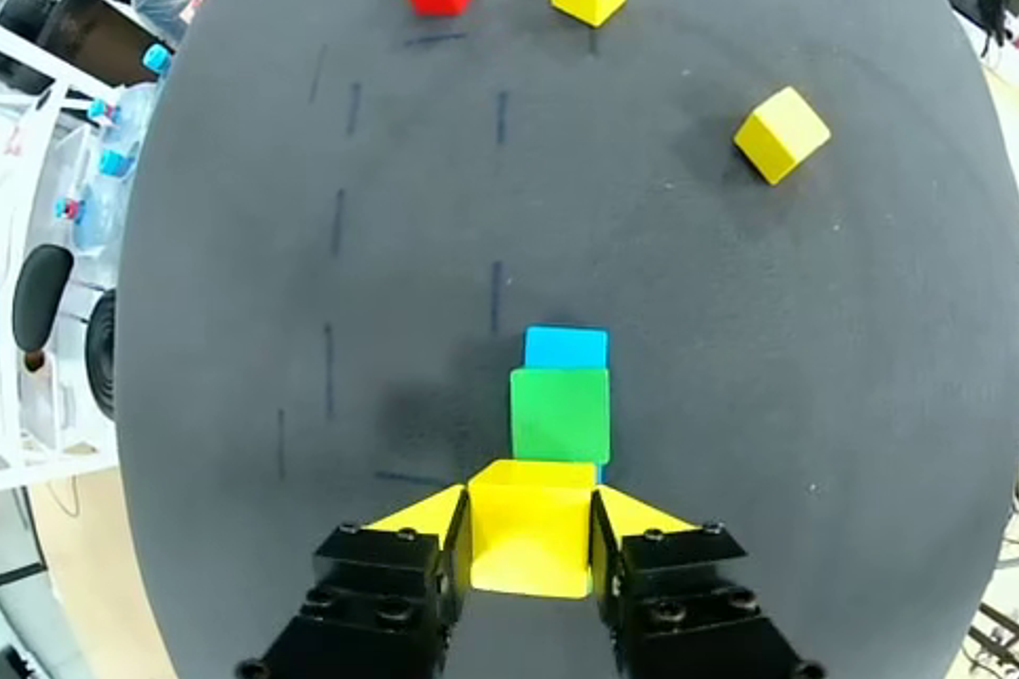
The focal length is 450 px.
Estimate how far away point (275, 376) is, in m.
0.206
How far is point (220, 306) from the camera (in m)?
0.212
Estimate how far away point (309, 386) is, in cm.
20.3
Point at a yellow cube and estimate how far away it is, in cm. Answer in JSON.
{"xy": [534, 532], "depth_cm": 9.7}
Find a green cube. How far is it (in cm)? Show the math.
Pixel: (560, 418)
Edges: (511, 416), (608, 416)
Size in the image = 608 - 511 = 97 px
True size: about 2.9 cm
Distance from the camera = focal length * true size / size in the image = 450 * 2.9 / 97 = 13.5 cm
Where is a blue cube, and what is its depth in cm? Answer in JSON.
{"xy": [564, 348], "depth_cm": 16.2}
